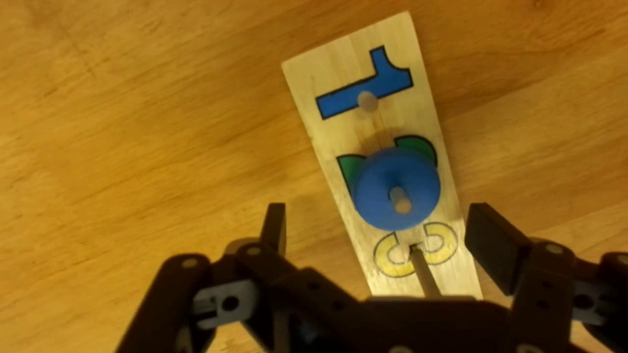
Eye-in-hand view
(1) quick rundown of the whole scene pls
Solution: A pale wooden board with pegs and painted numbers 1, 2 and 3 lies at an angle on a wood-grain surface. A blue disc sits on the middle peg, covering much of the green 2, while the pegs by the blue 1 and yellow 3 have no disc. A black gripper with two fingers comes in from the bottom of the view.
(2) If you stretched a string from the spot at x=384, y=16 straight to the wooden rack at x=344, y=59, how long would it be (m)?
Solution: Around 0.023 m.
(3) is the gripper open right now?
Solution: Yes, its two black fingers are spread apart.
